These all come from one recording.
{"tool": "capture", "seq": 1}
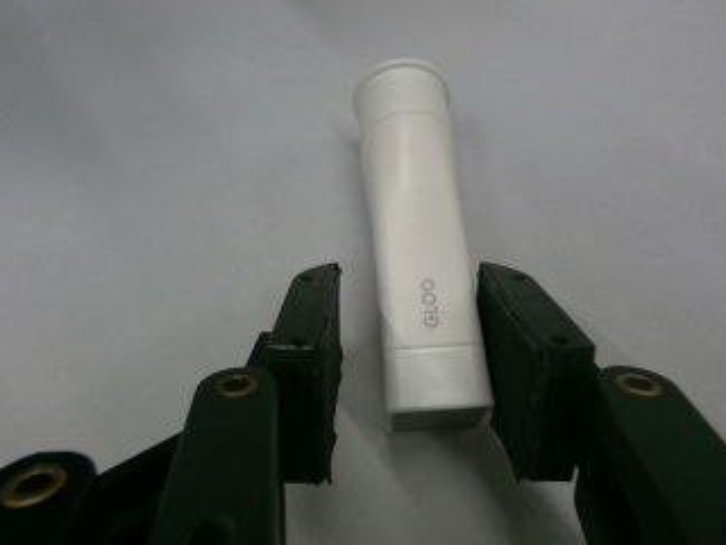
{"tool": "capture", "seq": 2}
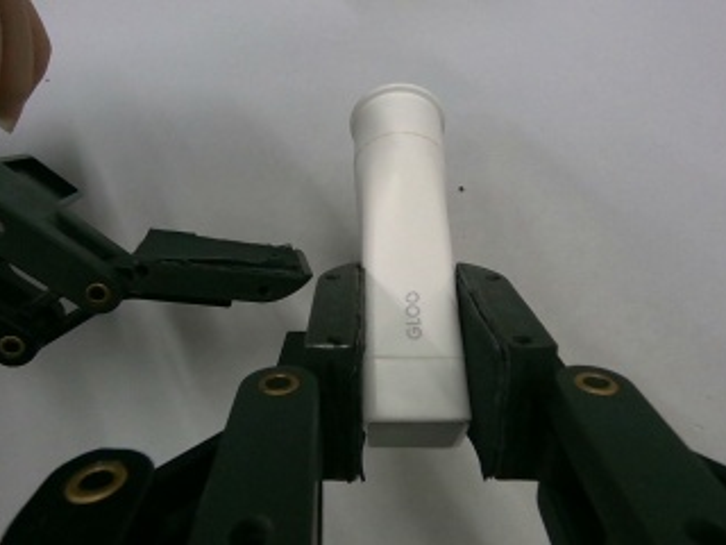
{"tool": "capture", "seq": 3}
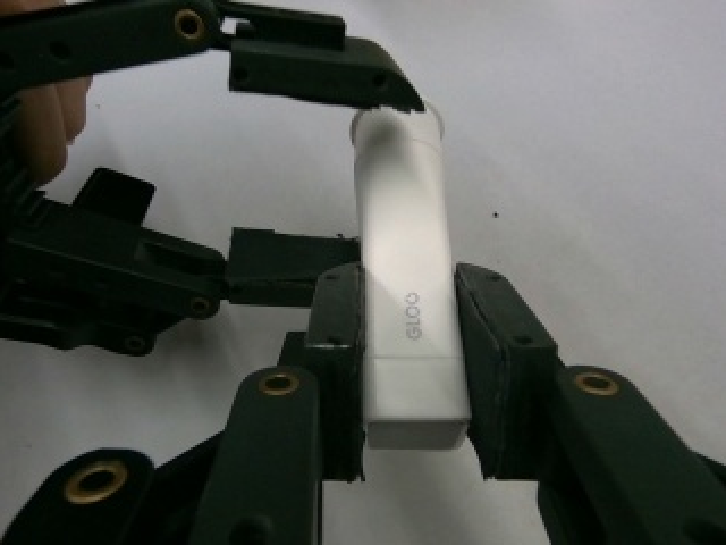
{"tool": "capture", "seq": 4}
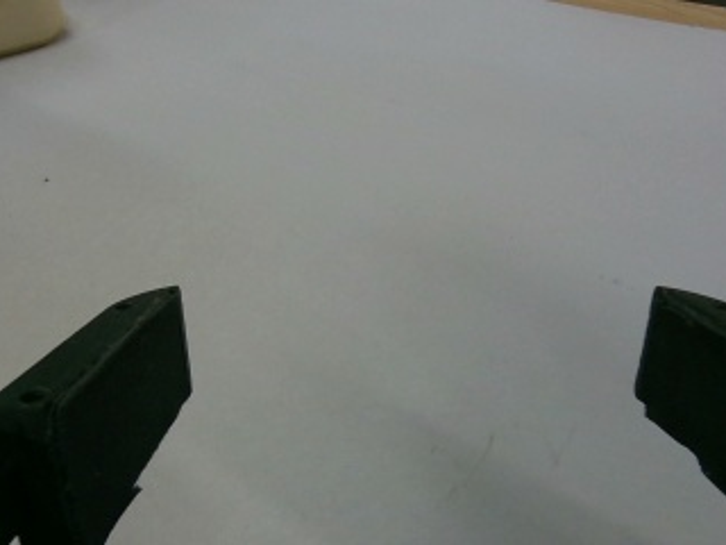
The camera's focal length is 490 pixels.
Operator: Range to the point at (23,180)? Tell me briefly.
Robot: Roughly 0.245 m.
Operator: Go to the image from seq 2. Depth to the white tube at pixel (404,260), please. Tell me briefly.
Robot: Looks like 0.086 m.
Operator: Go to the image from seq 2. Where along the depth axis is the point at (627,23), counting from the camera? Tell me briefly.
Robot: About 0.220 m.
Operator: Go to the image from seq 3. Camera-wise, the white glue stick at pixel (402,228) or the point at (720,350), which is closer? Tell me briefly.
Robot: The white glue stick at pixel (402,228) is in front.
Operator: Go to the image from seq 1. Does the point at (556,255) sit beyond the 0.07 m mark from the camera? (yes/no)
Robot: Yes
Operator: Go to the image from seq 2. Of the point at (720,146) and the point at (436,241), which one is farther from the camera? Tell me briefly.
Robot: I'd go with the point at (720,146).
